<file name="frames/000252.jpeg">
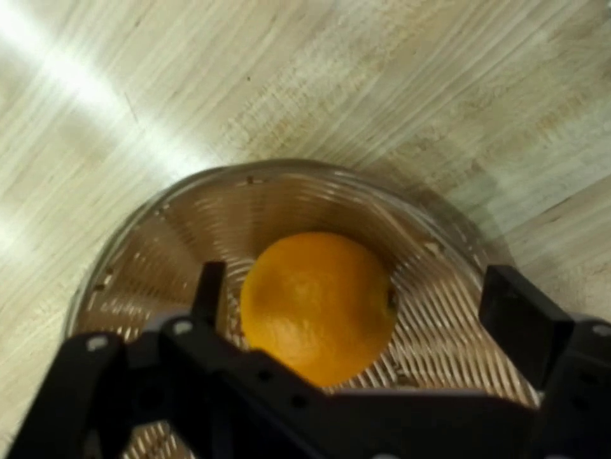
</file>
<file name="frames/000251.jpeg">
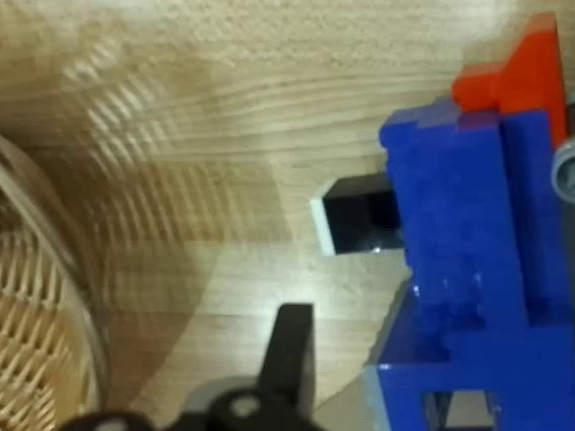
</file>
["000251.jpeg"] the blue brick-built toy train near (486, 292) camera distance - 6.3 inches
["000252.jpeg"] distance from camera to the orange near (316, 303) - 6.7 inches
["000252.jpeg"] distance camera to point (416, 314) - 8.1 inches
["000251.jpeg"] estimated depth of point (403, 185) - 6.7 inches
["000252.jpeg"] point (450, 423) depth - 3.5 inches
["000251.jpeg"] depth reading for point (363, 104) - 8.2 inches
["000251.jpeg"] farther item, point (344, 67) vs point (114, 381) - point (114, 381)
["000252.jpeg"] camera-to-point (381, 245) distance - 7.6 inches
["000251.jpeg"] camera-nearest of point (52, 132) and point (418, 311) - point (418, 311)
